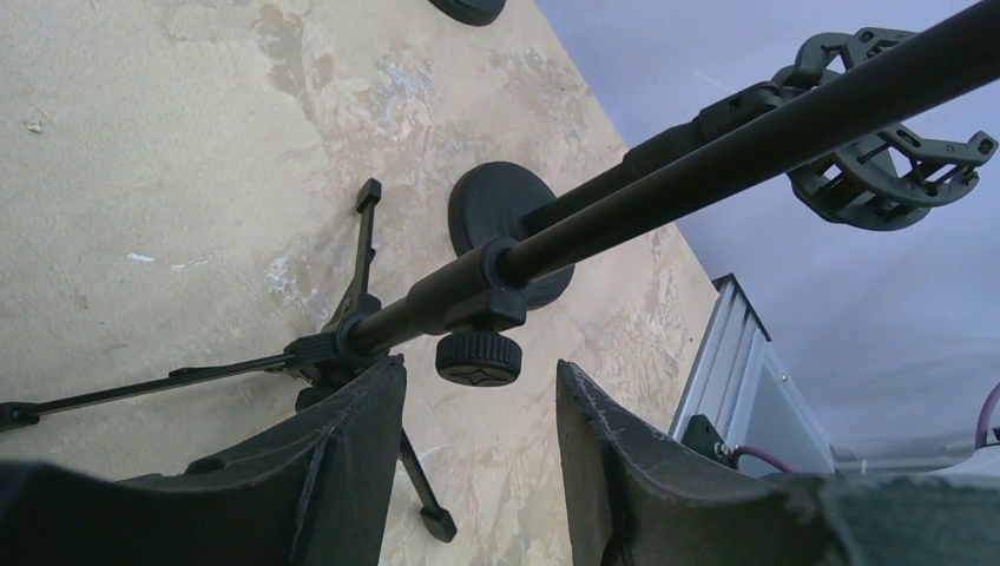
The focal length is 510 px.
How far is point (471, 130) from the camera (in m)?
0.374
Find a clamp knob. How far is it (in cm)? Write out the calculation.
Pixel: (477, 356)
Edges: (435, 358), (521, 358)
Size in pixels = 521 - 435 = 86 px
True size ≈ 2.1 cm
Distance from the camera = focal length * true size / size in pixels = 510 * 2.1 / 86 = 12.5 cm
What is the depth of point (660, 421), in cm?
42.7
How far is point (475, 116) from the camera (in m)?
0.383
